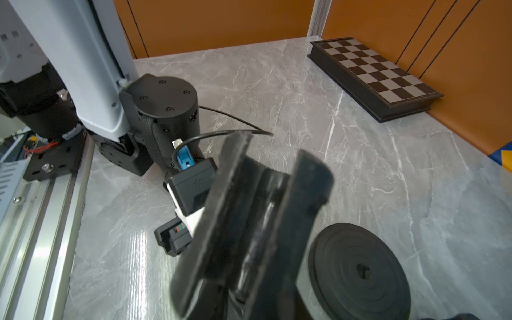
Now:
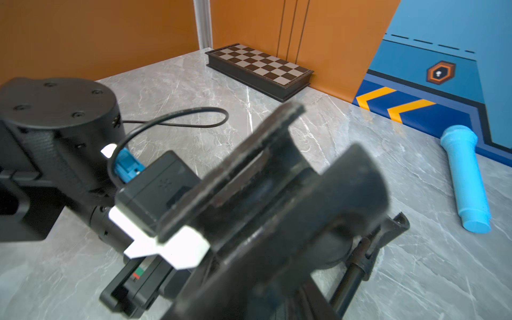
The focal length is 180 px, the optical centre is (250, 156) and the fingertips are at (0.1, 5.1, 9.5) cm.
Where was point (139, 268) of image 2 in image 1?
[180, 225]
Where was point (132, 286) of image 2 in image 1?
[173, 234]
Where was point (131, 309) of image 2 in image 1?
[169, 248]
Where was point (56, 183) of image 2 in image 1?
[149, 150]
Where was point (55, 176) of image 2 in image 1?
[149, 146]
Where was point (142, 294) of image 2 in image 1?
[176, 243]
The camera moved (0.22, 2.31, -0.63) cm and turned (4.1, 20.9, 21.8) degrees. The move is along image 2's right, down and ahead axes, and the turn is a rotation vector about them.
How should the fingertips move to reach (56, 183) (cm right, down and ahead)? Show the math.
Match in image 1: (149, 150)
Lens distortion: small, but non-square pixels can throw off triangulation
Estimated depth ≈ 13.1 cm
Right of the camera = (x − centre x) × depth / focal length = (56 − 250) × 13.1 / 180 = -14.1 cm
Down from the camera = (y − centre y) × depth / focal length = (183 − 156) × 13.1 / 180 = 2.0 cm
Offset = (right, down, depth) − fingertips = (-14.1, 2.0, 13.1) − (0.1, 5.1, 9.5) = (-14.2, -3.1, 3.6) cm
Is that point where the fingertips would close? no
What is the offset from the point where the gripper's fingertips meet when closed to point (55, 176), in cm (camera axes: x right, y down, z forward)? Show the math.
Match in image 1: (149, 146)
Lens distortion: small, but non-square pixels can throw off triangulation
Estimated depth ≈ 12.5 cm
Right of the camera = (x − centre x) × depth / focal length = (55 − 250) × 12.5 / 180 = -13.5 cm
Down from the camera = (y − centre y) × depth / focal length = (176 − 156) × 12.5 / 180 = 1.4 cm
Offset = (right, down, depth) − fingertips = (-13.5, 1.4, 12.5) − (0.1, 5.1, 9.5) = (-13.6, -3.7, 3.0) cm
Is that point where the fingertips would close? no
